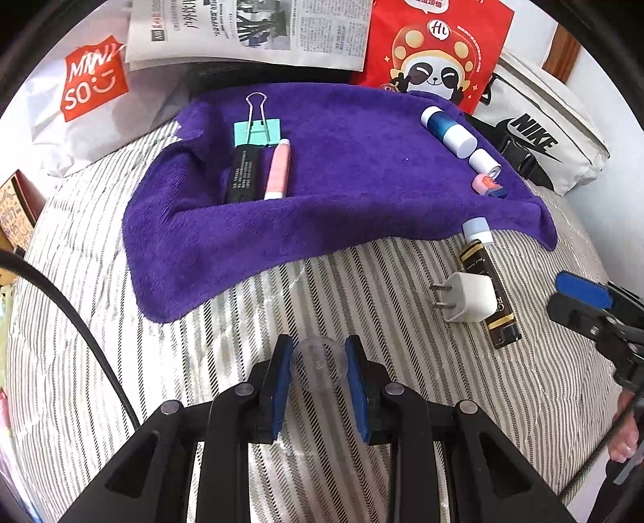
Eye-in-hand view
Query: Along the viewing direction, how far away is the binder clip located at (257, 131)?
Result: Roughly 18.7 cm.
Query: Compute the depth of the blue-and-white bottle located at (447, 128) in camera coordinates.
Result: Roughly 22.3 cm.
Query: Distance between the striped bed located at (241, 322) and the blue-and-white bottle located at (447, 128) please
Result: Roughly 29.5 cm.
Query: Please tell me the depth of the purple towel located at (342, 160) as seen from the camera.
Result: Roughly 19.7 cm.
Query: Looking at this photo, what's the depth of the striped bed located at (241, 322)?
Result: Roughly 13.0 cm.
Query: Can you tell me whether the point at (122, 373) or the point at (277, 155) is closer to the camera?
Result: The point at (122, 373).
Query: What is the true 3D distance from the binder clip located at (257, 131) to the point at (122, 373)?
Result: Roughly 21.5 cm.
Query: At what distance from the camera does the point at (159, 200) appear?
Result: Roughly 11.0 cm.
